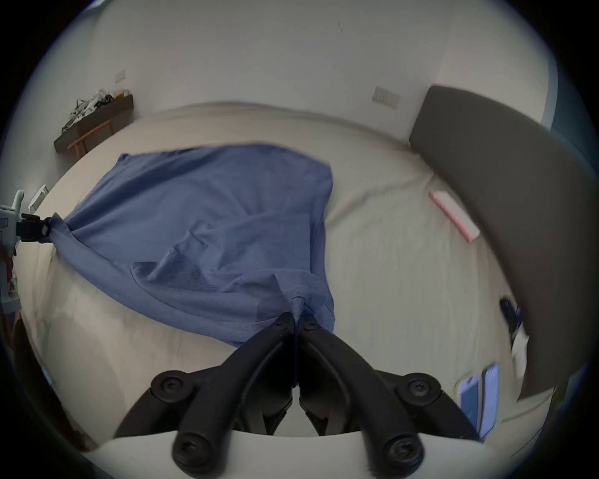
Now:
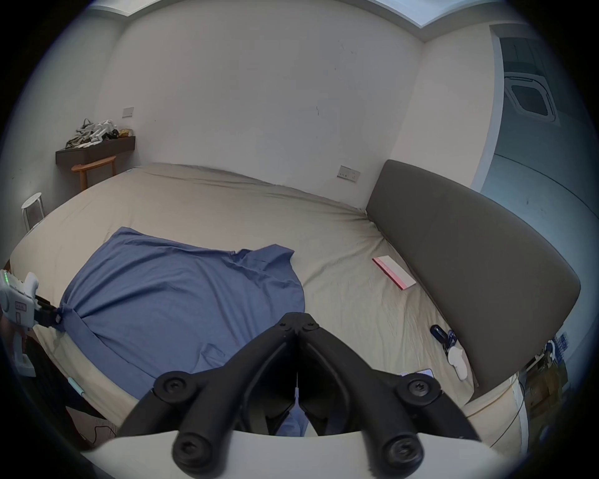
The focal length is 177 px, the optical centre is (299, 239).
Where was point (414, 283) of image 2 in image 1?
[479, 234]
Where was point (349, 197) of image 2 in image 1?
[389, 125]
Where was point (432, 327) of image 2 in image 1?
[502, 301]
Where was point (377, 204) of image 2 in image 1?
[424, 134]
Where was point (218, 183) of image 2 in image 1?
[225, 113]
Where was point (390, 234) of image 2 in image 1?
[443, 169]
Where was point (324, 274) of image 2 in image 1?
[369, 205]
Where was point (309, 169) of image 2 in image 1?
[338, 90]
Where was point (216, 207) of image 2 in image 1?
[216, 132]
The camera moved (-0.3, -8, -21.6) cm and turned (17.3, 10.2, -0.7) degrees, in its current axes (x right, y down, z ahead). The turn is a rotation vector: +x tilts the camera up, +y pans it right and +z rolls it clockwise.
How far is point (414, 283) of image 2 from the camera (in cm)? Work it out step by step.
In image 1: (479, 234)
Lens distortion: too large to triangulate
Depth by eye ≈ 70.3 cm
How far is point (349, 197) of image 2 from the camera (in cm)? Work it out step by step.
In image 1: (389, 125)
Lens distortion: too large to triangulate
Depth by eye ≈ 143.8 cm
